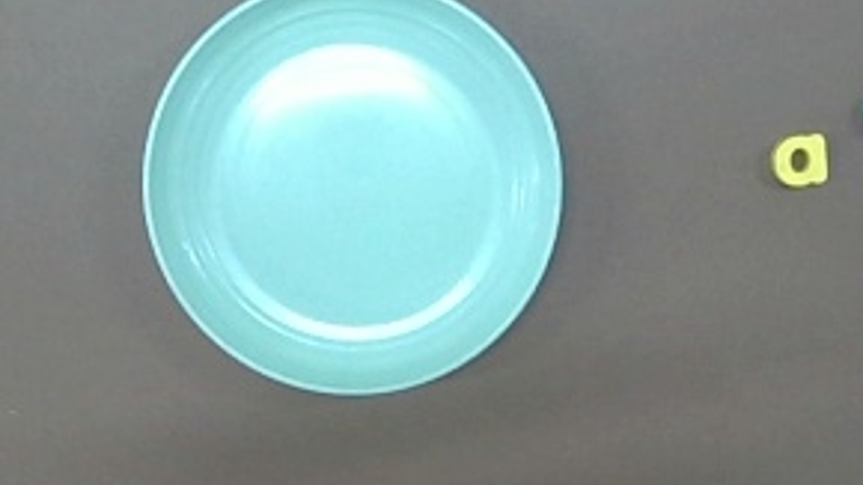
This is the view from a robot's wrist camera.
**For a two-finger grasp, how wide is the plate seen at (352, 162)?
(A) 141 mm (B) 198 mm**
(B)

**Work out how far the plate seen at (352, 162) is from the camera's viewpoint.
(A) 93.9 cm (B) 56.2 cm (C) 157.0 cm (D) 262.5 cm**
(B)

